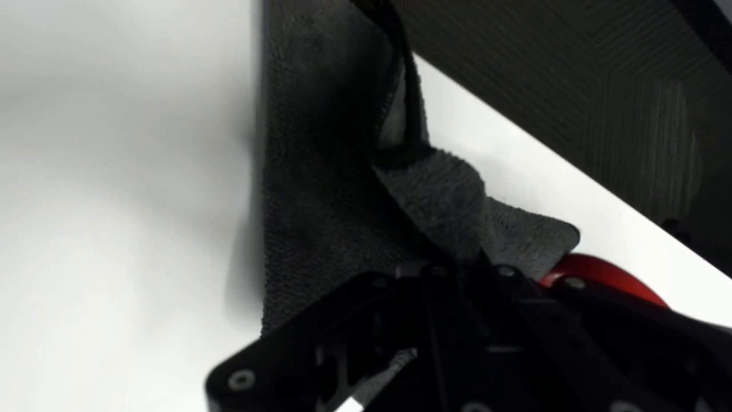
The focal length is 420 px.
Query: Which is the closer of the two, the point at x=254, y=125 or the point at x=636, y=107? Answer in a sentence.
Result: I'd say the point at x=254, y=125.
Query: Check: the point at x=664, y=19 nearer than 290 cm to camera? Answer yes or no.
Result: yes
Query: Depth-wise, which is further back, the point at x=297, y=117 or the point at x=507, y=100? Tell me briefly.
Result: Probably the point at x=507, y=100.
